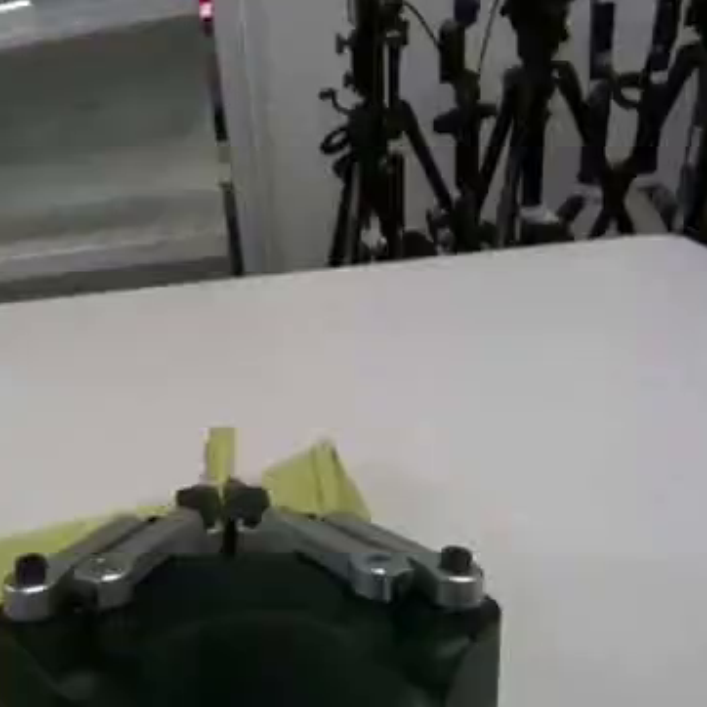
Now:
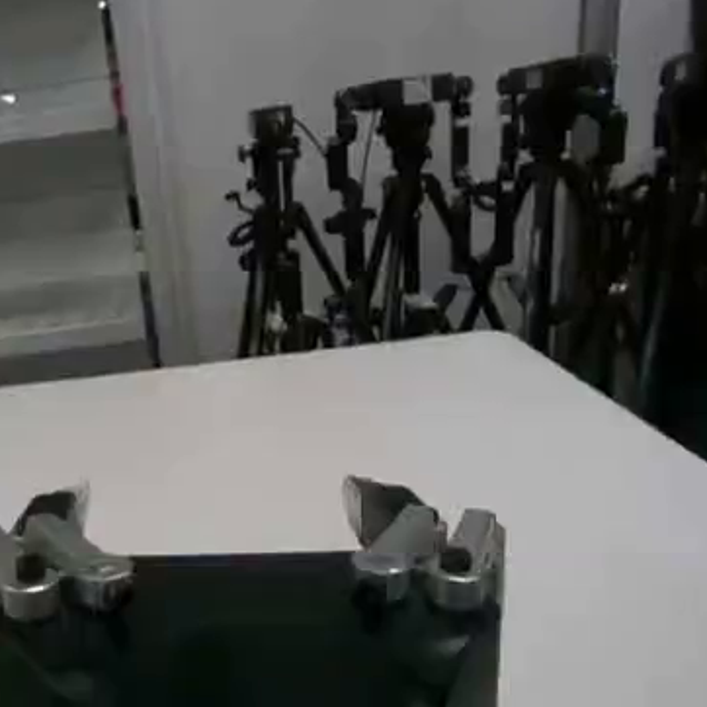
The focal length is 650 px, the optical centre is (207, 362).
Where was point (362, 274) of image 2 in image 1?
[473, 183]
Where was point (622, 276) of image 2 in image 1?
out of view
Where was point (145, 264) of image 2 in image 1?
[230, 175]
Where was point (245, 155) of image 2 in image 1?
[343, 45]
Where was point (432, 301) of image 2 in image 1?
[554, 216]
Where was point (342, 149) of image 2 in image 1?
[459, 34]
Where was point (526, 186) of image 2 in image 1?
[685, 74]
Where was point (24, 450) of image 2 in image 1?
[94, 363]
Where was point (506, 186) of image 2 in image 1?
[656, 77]
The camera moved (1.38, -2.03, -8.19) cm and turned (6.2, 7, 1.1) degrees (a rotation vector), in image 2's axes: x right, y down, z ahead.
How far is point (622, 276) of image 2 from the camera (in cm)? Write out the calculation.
Same point in image 1: out of view, so can't triangulate
Depth by eye ≈ 114.4 cm
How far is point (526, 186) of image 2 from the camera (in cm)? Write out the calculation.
Same point in image 1: (685, 74)
Lens distortion: too large to triangulate
Depth by eye ≈ 127.1 cm
